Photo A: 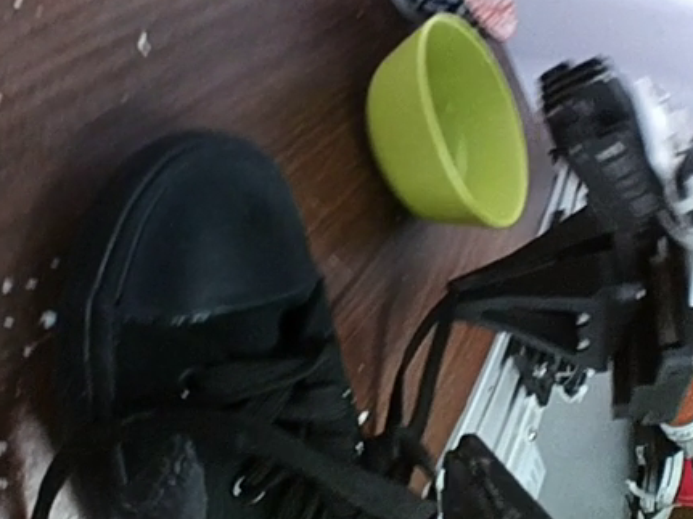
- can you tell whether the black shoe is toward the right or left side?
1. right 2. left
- 2.
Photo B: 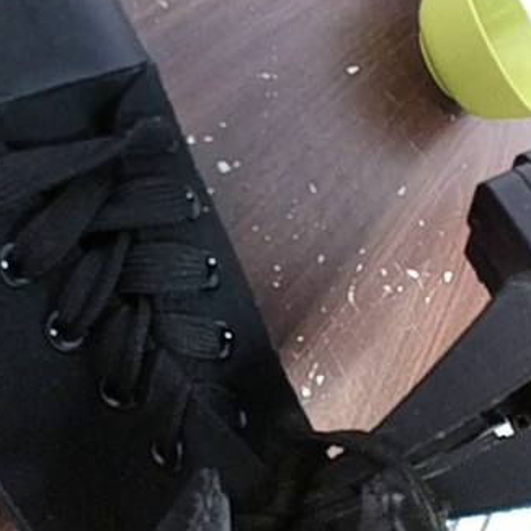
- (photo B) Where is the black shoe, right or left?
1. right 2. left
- 2.
